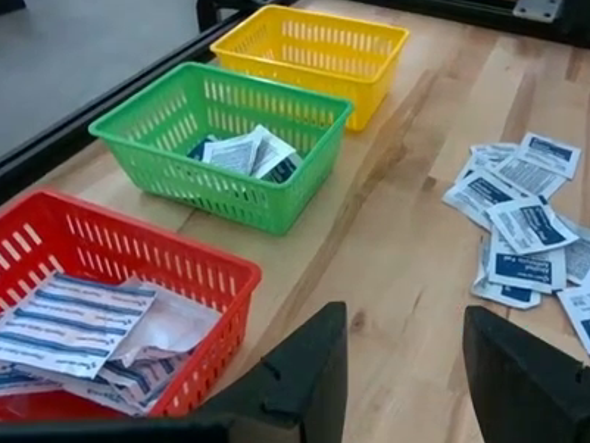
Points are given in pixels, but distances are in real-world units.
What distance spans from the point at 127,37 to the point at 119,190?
2.626 m

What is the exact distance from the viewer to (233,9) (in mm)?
590

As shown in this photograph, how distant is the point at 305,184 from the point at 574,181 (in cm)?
22.4

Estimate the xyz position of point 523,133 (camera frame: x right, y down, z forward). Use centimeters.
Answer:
(21.1, -8.2, 41.7)

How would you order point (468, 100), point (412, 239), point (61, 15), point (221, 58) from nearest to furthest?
point (412, 239) → point (221, 58) → point (468, 100) → point (61, 15)

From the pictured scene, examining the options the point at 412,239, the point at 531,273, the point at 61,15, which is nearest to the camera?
the point at 531,273

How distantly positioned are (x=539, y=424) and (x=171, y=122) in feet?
1.244

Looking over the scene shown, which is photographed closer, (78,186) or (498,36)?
(78,186)

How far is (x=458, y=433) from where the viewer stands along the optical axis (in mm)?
229

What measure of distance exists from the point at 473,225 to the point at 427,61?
0.266m

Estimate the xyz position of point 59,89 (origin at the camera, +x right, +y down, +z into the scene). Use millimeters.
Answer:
(-1039, -591, 2334)

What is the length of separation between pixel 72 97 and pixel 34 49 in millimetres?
591

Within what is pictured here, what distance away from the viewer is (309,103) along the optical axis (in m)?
0.372

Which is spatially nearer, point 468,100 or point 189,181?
point 189,181

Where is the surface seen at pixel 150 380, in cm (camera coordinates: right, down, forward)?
(-6.9, 7.7, 24.0)

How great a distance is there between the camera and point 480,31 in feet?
1.908

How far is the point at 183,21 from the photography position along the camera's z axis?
9.342 feet

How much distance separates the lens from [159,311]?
27.1cm

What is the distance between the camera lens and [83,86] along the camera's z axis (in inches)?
92.45

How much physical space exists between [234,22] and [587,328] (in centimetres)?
47.6

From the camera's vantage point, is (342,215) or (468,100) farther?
(468,100)

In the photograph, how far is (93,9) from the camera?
2991 mm

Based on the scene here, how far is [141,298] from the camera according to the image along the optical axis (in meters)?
0.276
